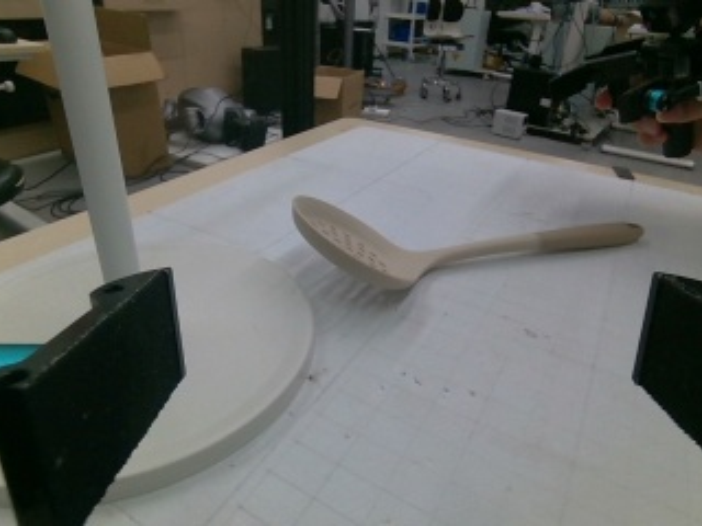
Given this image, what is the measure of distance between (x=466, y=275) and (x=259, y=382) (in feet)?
0.622

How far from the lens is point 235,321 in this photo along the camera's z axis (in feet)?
0.940

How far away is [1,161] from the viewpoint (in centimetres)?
107.9

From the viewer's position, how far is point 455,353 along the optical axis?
28.7 centimetres

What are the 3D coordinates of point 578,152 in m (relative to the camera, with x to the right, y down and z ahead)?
(1.317, -0.643, 2.725)

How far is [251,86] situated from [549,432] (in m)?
3.042

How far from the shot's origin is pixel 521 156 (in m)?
0.643

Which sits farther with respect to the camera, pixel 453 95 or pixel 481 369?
pixel 453 95

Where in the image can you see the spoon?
(367, 248)

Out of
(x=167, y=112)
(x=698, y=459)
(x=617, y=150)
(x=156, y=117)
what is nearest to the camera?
(x=698, y=459)

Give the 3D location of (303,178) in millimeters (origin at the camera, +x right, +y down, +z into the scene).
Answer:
(-52, -93, 527)

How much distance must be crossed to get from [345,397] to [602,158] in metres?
2.857

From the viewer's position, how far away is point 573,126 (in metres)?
2.960

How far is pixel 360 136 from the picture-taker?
2.231 feet

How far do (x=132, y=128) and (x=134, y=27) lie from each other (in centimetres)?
46.1

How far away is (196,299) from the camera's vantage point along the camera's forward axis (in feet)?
0.994

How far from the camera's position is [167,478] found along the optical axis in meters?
0.203

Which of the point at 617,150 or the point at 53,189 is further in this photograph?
the point at 617,150
